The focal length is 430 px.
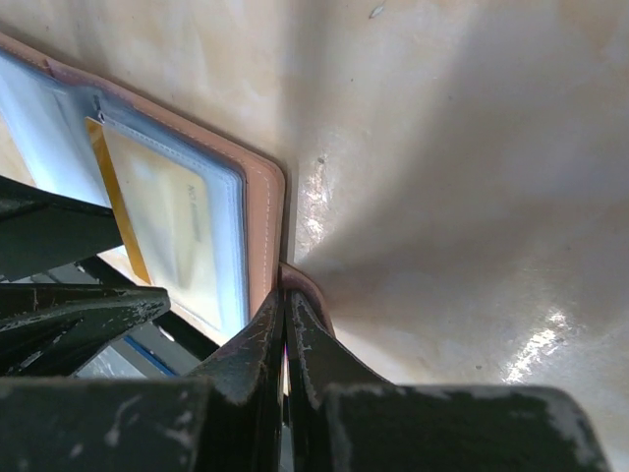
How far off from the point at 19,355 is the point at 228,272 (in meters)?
0.073

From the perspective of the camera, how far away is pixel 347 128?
0.313 feet

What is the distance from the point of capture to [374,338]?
13.8 centimetres

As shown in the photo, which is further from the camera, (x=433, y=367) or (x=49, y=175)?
(x=49, y=175)

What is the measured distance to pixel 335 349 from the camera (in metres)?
0.092

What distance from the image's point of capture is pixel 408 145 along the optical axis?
89 millimetres

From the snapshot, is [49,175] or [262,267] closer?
[262,267]

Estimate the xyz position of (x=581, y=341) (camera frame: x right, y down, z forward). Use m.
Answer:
(0.058, 0.023, 0.093)

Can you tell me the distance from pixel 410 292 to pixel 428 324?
1.2 centimetres

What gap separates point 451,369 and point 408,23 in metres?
0.094

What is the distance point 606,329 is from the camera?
0.288 feet

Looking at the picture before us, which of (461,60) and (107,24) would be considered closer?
(461,60)

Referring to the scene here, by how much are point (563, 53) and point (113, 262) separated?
9.96 inches

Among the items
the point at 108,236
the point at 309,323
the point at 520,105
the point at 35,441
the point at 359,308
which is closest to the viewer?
the point at 35,441

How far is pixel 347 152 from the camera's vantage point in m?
0.100

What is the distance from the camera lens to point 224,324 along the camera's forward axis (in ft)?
0.557

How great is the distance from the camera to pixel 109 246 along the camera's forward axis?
0.186 m

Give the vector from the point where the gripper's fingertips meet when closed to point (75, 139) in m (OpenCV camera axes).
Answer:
(-0.078, -0.057, 0.003)

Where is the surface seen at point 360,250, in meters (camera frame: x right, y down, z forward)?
(0.012, 0.004, 0.117)

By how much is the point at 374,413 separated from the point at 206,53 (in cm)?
10.0

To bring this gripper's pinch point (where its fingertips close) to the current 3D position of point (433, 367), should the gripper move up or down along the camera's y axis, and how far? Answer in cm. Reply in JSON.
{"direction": "down", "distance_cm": 1.8}

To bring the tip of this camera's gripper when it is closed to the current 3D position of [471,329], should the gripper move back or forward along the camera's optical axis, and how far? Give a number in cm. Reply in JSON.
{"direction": "back", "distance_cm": 3.8}

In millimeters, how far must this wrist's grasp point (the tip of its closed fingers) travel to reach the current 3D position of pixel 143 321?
63

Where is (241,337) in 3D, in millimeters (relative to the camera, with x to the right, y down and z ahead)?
(-17, 24, 98)

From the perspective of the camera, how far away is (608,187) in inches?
2.84

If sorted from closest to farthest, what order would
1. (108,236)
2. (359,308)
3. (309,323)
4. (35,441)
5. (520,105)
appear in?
1. (35,441)
2. (520,105)
3. (309,323)
4. (359,308)
5. (108,236)
